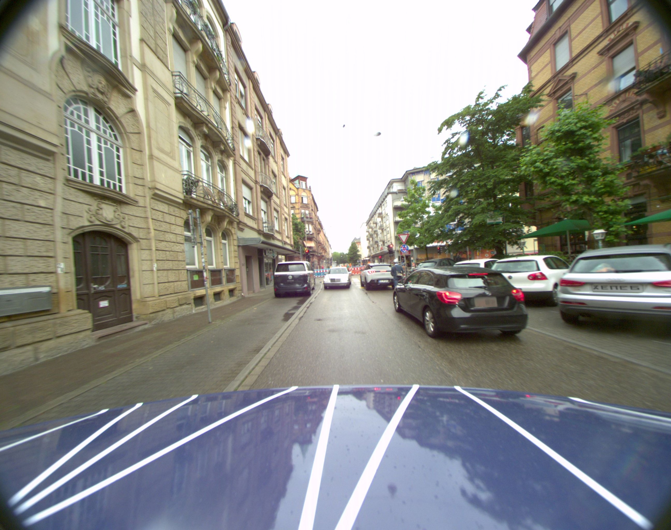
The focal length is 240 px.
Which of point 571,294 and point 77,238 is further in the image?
point 77,238

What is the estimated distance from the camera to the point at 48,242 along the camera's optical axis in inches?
180

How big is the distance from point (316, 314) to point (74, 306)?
5.98 m

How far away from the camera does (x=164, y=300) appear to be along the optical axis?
748 cm

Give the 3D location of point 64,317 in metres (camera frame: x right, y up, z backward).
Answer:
(-5.63, -1.03, -4.87)

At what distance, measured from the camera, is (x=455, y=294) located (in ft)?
14.0

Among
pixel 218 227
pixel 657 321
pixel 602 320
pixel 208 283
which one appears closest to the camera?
pixel 657 321

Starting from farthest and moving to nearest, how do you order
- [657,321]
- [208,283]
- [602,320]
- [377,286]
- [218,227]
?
[377,286], [218,227], [208,283], [602,320], [657,321]

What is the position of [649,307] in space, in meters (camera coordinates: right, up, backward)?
(5.13, -0.65, -3.87)

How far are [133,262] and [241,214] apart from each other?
753cm

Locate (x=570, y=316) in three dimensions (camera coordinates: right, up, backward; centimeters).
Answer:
(464, -97, -468)

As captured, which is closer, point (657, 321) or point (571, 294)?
point (657, 321)

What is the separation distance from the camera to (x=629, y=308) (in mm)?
4064

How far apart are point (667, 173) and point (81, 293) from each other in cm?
2005

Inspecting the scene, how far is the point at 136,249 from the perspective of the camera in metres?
6.74

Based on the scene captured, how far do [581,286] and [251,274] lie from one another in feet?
47.4

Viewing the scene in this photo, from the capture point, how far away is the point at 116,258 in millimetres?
6620

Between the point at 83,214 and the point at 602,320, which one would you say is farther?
the point at 83,214

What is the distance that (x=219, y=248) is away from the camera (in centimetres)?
1123

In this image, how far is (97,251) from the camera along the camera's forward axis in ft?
19.4

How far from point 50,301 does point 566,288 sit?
10.2m

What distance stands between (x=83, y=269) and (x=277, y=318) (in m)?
4.89

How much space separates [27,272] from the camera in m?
4.22
